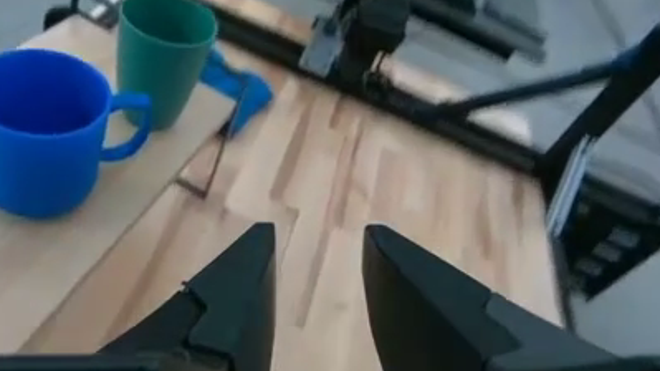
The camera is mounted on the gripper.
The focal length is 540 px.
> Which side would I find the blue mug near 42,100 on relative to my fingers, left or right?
Left
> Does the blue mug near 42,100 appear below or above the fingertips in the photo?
Above
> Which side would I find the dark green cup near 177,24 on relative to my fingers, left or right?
Left
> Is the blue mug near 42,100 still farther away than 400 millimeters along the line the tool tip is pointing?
No
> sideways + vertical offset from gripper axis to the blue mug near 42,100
Left by 17.6 centimeters / down by 4.0 centimeters
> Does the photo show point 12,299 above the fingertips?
No
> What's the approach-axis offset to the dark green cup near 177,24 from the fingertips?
37.8 centimeters
